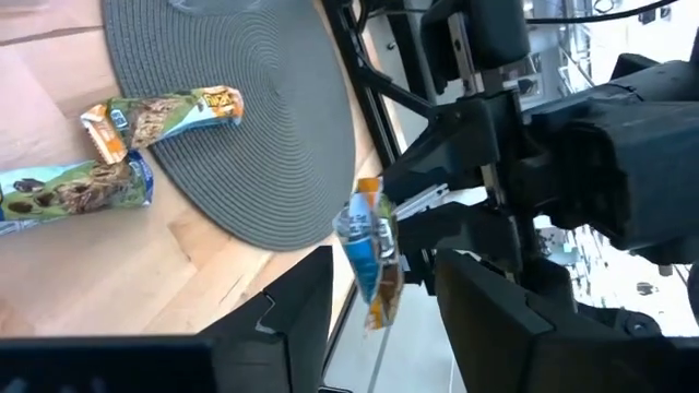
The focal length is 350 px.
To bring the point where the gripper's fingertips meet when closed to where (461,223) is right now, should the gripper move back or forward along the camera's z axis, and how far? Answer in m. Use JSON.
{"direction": "forward", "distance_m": 0.072}

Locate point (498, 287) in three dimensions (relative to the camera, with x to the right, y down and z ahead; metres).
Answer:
(0.032, 0.019, 0.077)

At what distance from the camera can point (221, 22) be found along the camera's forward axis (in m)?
0.342

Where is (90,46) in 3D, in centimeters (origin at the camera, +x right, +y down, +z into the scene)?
(-17.3, -10.1, 23.1)

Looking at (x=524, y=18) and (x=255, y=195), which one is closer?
(x=524, y=18)

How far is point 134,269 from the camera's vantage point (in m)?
0.234

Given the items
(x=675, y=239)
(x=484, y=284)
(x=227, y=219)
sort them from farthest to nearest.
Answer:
(x=227, y=219) > (x=675, y=239) > (x=484, y=284)

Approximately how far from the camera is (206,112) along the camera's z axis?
283mm

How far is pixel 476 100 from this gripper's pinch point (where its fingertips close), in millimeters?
96

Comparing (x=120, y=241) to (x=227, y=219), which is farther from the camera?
(x=227, y=219)

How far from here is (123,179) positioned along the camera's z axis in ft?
0.718

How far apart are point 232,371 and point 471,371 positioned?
0.205 ft

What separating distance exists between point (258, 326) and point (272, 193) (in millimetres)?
317

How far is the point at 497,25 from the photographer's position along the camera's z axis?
0.154 meters

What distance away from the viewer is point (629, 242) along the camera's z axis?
0.438 ft

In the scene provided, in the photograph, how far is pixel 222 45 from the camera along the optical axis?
1.116 ft

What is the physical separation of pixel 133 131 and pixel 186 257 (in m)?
0.098

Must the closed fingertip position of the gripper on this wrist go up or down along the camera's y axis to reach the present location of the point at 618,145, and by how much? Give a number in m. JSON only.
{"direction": "up", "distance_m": 0.039}

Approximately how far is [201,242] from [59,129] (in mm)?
120

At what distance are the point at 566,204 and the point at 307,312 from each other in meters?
0.156

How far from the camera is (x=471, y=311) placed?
80 millimetres

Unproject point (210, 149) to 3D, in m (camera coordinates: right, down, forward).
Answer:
(-0.123, -0.044, 0.305)

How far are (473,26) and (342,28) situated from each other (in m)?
0.466

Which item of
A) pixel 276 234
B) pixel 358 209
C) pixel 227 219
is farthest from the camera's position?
pixel 276 234

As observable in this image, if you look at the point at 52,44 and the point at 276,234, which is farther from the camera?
the point at 276,234

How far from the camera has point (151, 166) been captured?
0.256 metres

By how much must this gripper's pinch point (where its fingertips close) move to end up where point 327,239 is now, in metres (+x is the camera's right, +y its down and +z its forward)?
(-0.043, 0.031, 0.340)
